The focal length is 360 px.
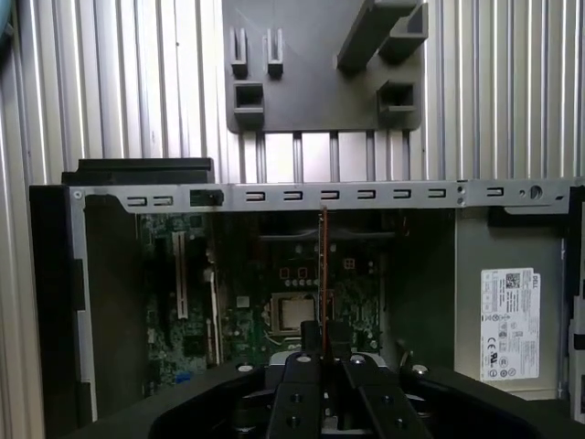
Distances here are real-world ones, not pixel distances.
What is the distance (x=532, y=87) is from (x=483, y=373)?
323 millimetres

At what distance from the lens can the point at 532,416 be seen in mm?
85

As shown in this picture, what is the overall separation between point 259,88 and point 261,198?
0.558 ft

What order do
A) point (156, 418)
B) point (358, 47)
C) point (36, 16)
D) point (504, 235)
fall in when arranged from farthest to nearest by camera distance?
point (36, 16) → point (358, 47) → point (504, 235) → point (156, 418)

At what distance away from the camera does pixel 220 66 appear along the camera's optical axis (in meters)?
0.37

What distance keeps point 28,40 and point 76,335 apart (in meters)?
0.31

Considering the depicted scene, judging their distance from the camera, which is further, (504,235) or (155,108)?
(155,108)

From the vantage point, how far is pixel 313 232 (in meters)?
0.23

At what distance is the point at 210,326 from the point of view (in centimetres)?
30.4

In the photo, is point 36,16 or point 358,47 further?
point 36,16

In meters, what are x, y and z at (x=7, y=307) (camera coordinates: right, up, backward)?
(-0.295, -0.087, -0.369)

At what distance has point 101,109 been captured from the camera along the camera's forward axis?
0.36 m

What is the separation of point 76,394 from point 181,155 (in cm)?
23.5

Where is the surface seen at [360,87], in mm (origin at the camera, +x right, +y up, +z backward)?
(71, 142, -377)

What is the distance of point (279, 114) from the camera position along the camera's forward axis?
1.227 feet

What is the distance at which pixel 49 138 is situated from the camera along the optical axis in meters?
0.36

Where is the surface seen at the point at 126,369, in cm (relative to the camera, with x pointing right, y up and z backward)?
(-13.7, -12.0, -29.4)

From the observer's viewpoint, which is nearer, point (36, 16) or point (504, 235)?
point (504, 235)

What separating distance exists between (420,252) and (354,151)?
0.465 ft

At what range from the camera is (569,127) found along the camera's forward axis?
0.40 m

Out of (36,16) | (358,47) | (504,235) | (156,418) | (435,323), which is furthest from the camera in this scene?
(36,16)

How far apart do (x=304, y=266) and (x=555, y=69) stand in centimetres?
35.3

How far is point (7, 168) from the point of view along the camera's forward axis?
0.36 meters
